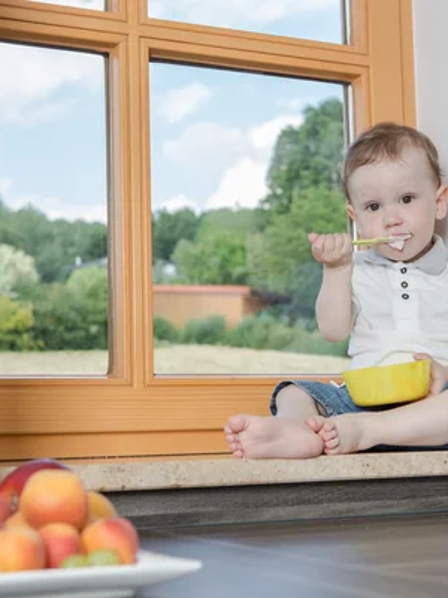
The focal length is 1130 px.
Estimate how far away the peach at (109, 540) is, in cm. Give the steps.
Endpoints: (80, 540), (139, 540)
Physical span: about 3.7 cm
Span in the image = 139 - 80 = 59 px
Depth = focal length * physical span / span in the image = 1130 * 3.7 / 59 = 70.9 cm
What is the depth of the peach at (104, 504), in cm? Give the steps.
Endpoints: (88, 514), (118, 514)
Physical span: about 2.2 cm
Span in the image = 118 - 88 = 30 px
Depth = focal length * physical span / span in the image = 1130 * 2.2 / 30 = 82.9 cm
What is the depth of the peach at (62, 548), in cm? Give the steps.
Endpoints: (58, 522), (58, 567)
Physical span: about 2.8 cm
Span in the image = 567 - 522 = 45 px
Depth = focal length * physical span / span in the image = 1130 * 2.8 / 45 = 70.3 cm
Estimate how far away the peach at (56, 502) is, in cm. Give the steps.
Endpoints: (19, 498), (87, 499)
Physical span: about 4.5 cm
Span in the image = sqrt((87 - 19)^2 + (499 - 498)^2) = 68 px
Depth = focal length * physical span / span in the image = 1130 * 4.5 / 68 = 74.8 cm
